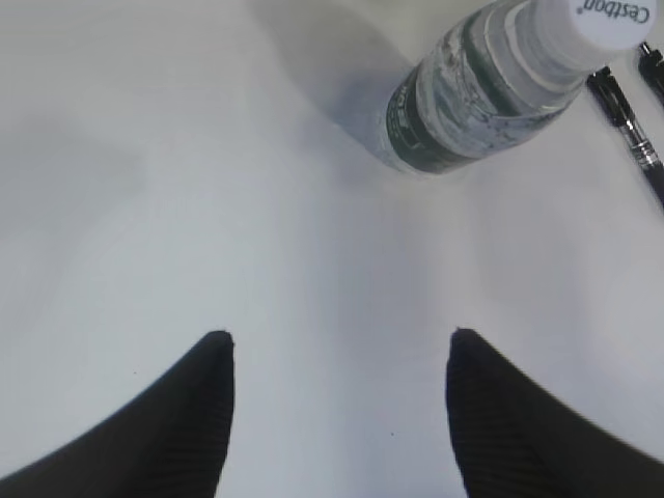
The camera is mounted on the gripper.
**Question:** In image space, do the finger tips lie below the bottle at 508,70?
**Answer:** Yes.

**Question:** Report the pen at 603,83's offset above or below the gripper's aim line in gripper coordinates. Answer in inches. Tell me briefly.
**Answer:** Shift 1.7 inches up.

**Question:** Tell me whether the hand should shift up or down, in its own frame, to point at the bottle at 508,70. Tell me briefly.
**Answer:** It's up in the gripper's frame.

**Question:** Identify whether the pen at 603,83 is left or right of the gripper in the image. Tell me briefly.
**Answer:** The pen at 603,83 is positioned to the gripper's right.

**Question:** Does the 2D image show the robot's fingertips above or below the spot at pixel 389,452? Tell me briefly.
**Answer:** The robot's fingertips appear above the spot at pixel 389,452 in the 2D image.

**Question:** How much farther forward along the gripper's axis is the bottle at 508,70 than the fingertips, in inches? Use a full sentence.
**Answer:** The fingertips would draw level with the bottle at 508,70 after a forward move of 3.5 inches.

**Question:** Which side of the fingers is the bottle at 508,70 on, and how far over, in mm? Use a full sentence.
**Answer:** The side offset from the fingertips to the bottle at 508,70 works out to 59 millimeters to the right.

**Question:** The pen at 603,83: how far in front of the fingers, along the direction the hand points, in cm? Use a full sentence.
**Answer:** In the gripper's forward direction, the gap from the tips to the pen at 603,83 measures 24.9 centimeters.

